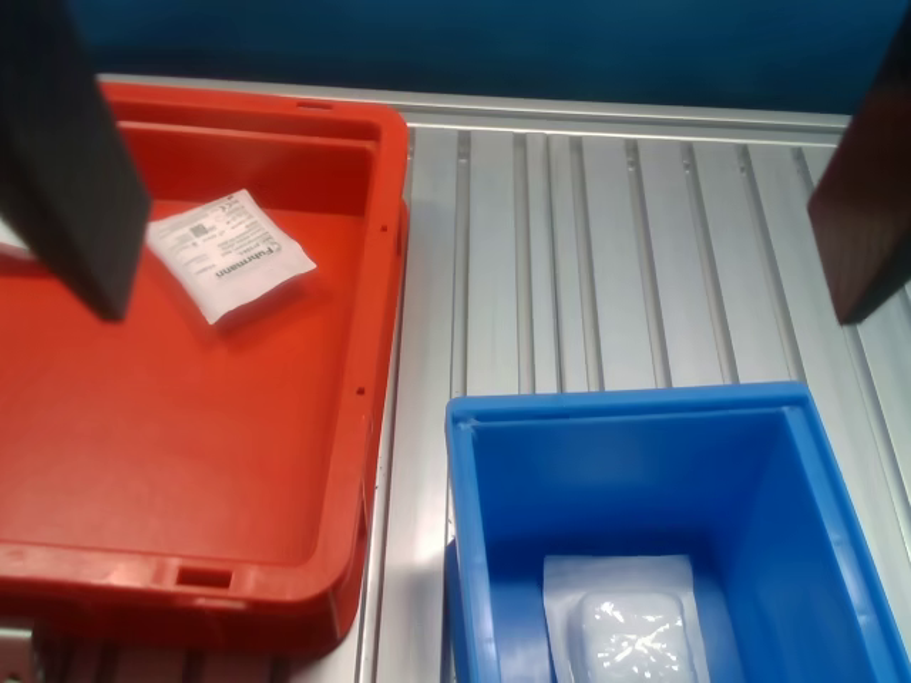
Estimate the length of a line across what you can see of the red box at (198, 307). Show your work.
Actual span ≈ 30.8 cm
Opposite edges: (169, 643), (217, 92)
Apparent span = √((217 − 169)² + (643 − 92)²) = 553 px
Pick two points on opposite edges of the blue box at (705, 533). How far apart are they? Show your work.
Actual span ≈ 15.3 cm
Opposite edges: (457, 533), (861, 533)
Apparent span = 861 − 457 = 404 px
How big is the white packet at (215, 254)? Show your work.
Actual span ≈ 6.6 cm
Opposite edges: (175, 276), (274, 223)
Apparent span = √((274 − 175)² + (276 − 223)²) = 112 px
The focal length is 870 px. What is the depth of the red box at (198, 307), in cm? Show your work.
Distance = focal length × actual span ÷ apparent span = 870 × 30.8 ÷ 553 = 48.5 cm
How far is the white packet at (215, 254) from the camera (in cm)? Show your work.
Distance = focal length × actual span ÷ apparent span = 870 × 6.6 ÷ 112 = 51.3 cm
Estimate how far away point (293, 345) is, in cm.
50.8
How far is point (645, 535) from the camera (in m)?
0.443
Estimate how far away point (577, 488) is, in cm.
39.8
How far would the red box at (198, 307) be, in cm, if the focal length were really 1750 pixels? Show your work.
Distance = focal length × actual span ÷ apparent span = 1750 × 30.8 ÷ 553 = 97.5 cm
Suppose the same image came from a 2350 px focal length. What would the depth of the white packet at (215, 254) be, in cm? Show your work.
Distance = focal length × actual span ÷ apparent span = 2350 × 6.6 ÷ 112 = 138.5 cm
